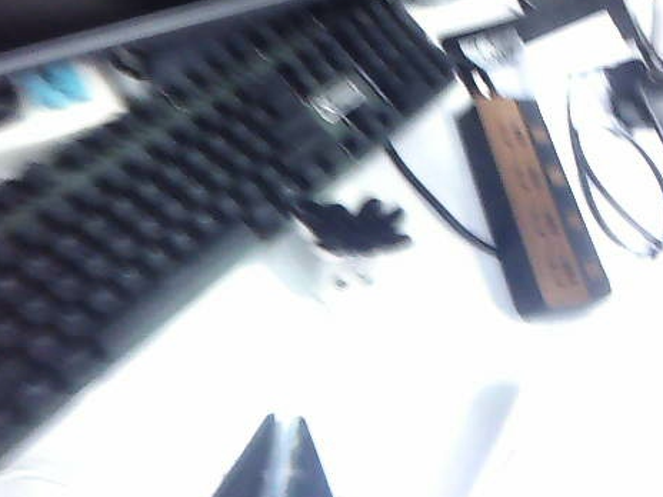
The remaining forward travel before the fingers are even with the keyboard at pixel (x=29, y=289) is 215 millimetres.
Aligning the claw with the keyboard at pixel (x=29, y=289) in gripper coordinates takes 168 millimetres to the left and 154 millimetres down.
